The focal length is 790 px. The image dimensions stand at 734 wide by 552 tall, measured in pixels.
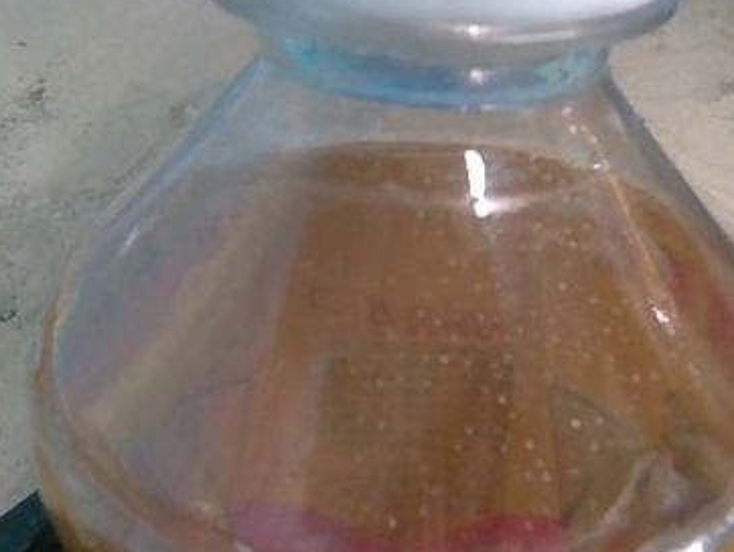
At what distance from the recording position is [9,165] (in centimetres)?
38.1

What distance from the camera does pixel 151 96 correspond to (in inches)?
16.94

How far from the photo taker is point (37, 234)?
334 mm

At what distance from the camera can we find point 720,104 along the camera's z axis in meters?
0.38

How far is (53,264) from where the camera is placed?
0.32 m

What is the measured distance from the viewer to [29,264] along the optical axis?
1.042ft

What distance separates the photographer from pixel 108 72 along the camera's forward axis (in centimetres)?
46.2

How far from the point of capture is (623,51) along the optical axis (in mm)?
436
